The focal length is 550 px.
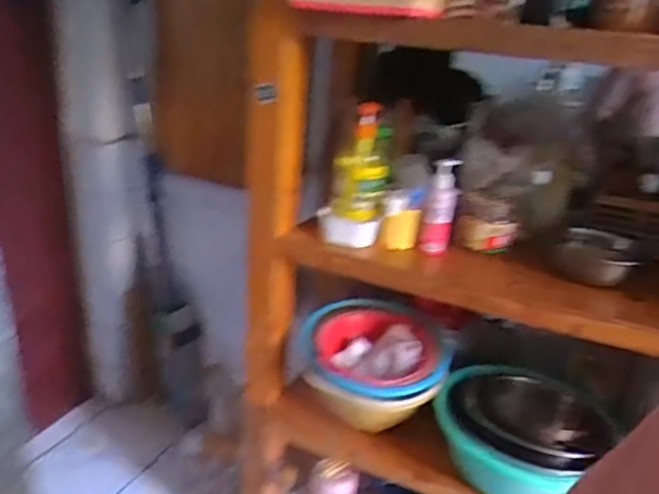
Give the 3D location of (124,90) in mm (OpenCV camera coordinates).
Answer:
(-519, -395, 1398)

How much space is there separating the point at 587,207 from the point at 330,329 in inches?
22.71

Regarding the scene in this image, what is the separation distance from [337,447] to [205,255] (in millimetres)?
745

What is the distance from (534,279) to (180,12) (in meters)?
0.927

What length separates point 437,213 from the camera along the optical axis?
0.987 meters

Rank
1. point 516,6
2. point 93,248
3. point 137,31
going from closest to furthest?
point 516,6 < point 137,31 < point 93,248

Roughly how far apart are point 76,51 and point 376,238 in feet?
2.859

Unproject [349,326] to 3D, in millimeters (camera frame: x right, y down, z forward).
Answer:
(43, 171, 1188)

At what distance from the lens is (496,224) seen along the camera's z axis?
39.61 inches

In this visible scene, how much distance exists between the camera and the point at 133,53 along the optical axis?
4.432 ft

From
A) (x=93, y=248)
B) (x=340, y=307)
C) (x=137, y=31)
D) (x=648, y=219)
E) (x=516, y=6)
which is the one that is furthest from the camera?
(x=93, y=248)

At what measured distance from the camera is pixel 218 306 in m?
1.679

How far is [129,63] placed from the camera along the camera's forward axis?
4.474ft

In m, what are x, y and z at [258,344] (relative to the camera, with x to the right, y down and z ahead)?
(-0.148, 0.203, 1.151)

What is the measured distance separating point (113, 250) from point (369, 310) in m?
0.831

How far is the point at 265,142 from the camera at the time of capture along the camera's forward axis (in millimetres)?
974

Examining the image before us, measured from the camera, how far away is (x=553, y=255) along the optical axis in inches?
37.35

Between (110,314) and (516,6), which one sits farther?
(110,314)

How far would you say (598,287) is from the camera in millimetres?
929

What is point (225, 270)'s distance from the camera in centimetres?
162.2

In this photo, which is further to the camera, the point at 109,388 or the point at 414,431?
the point at 109,388

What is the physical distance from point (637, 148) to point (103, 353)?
1540mm

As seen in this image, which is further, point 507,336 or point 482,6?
point 507,336
